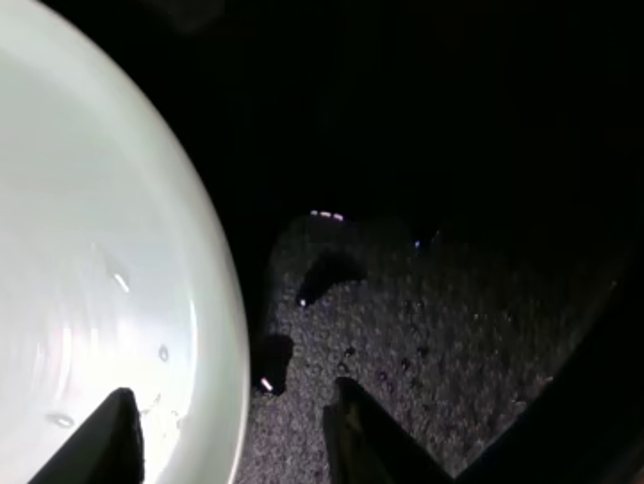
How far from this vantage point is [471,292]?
5.58 inches

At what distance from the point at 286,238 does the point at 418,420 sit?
0.06 m

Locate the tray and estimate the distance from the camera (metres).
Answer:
(459,311), 0.142 metres

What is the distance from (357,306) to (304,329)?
0.01 metres

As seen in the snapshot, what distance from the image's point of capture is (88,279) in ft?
0.44

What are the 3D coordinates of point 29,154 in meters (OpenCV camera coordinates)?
(-0.070, -0.021, 0.128)

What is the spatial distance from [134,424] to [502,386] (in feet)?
0.30

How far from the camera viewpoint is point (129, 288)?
135 millimetres

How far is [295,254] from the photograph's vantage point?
5.47 inches

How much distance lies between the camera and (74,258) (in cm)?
13.3

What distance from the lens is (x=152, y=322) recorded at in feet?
0.45

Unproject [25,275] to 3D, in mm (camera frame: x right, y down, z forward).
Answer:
(-73, 9, 134)

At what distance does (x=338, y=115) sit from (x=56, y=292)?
8.0 centimetres

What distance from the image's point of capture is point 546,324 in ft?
0.47

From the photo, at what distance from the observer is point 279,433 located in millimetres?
146
